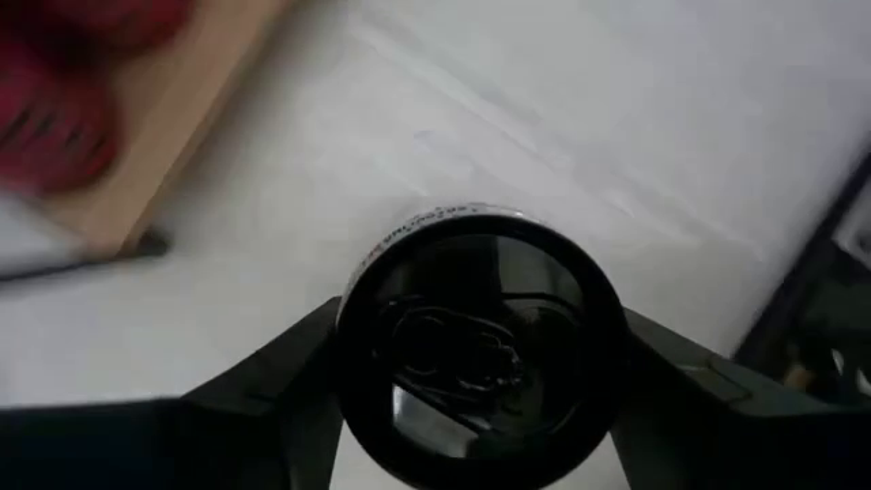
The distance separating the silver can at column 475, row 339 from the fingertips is 30 mm.
